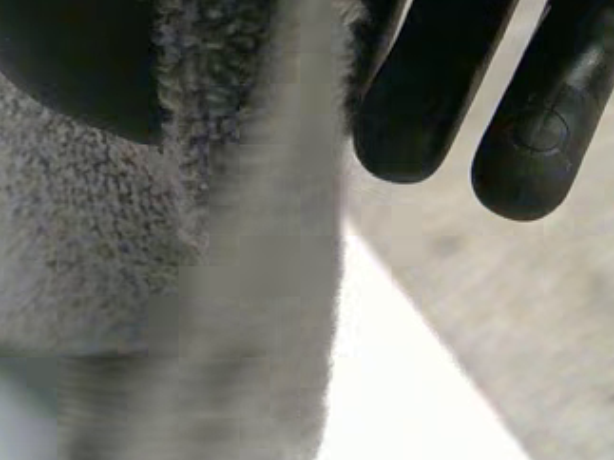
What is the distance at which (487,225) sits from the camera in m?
0.716

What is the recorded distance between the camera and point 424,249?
29.49 inches

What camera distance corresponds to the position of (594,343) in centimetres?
68.1

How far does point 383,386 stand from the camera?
2.189ft

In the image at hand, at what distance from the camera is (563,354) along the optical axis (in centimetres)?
69.5

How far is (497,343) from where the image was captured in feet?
2.382

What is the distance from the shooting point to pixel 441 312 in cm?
75.0

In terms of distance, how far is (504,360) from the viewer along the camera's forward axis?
72.4 cm

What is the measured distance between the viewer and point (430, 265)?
0.749 metres
